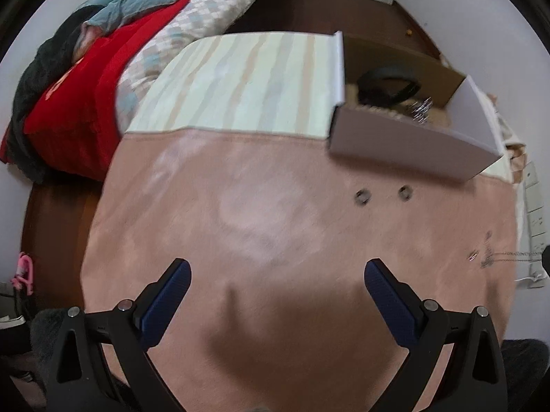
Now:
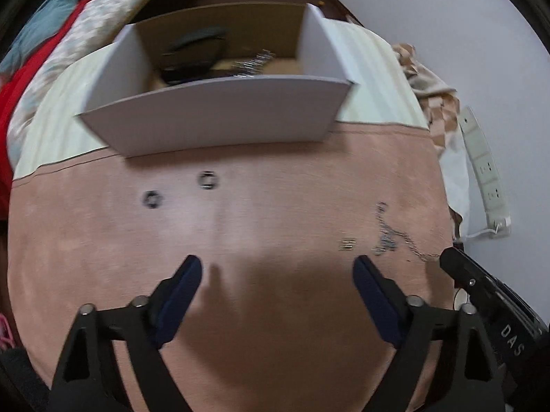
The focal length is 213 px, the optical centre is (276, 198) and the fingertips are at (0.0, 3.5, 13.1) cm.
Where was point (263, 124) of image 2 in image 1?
[447, 165]
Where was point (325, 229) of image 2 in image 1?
[462, 244]
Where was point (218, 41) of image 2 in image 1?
[410, 83]
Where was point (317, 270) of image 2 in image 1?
[455, 271]
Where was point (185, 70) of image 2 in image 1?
[376, 94]
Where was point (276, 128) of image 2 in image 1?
[451, 169]
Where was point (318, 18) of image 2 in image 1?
[475, 90]
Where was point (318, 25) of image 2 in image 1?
[476, 96]
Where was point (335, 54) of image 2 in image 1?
[489, 128]
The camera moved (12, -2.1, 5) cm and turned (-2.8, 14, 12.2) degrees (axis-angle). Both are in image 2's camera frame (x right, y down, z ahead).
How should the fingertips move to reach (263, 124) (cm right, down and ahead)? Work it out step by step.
Match in image 1: (447, 165)
Lens distortion: too large to triangulate
Depth by eye ≈ 13.5 cm
Right of the camera ≈ -0.9 cm
Down from the camera ≈ -4.9 cm
From the fingertips = (right, down, depth) - fingertips = (-0.9, -4.9, 13.5) - (0.0, 3.5, 13.1) = (-0.9, -8.4, 0.4) cm
Between the fingers? no
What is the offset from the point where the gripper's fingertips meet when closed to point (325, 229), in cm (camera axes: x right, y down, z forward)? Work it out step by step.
Match in image 1: (462, 244)
Lens distortion: too large to triangulate
Depth by eye ≈ 14.7 cm
Right of the camera ≈ 3.5 cm
Down from the camera ≈ 2.3 cm
From the fingertips = (right, down, depth) - fingertips = (3.5, 2.3, 14.7) - (0.0, 3.5, 13.1) = (3.5, -1.2, 1.6) cm
Between the fingers? no
